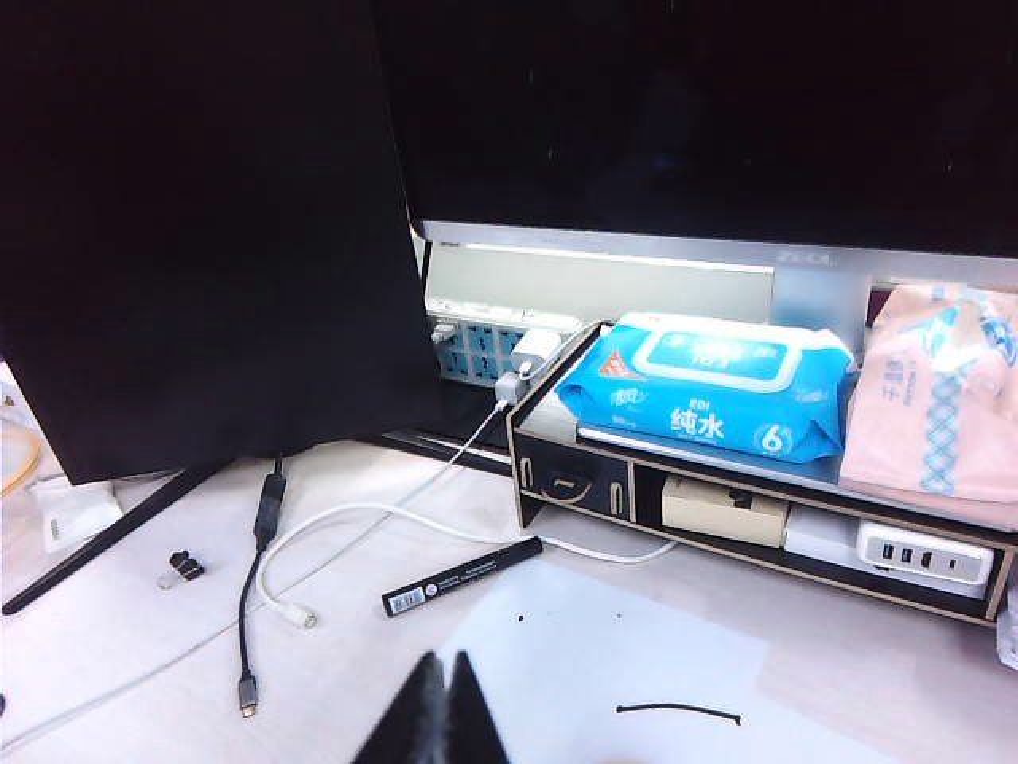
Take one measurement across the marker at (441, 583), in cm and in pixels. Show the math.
Actual size ~ 13.9 cm
Opposite edges: (383, 607), (541, 544)
Size in pixels = sqrt((541 - 383)**2 + (607 - 544)**2) = 170 px
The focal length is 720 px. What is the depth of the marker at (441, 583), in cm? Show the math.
Depth = focal length * actual size / size in pixels = 720 * 13.9 / 170 = 58.9 cm
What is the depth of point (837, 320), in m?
0.581
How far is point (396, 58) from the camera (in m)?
0.548
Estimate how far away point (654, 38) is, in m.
0.456
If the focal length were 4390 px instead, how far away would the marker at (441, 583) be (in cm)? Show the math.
Depth = focal length * actual size / size in pixels = 4390 * 13.9 / 170 = 358.9 cm
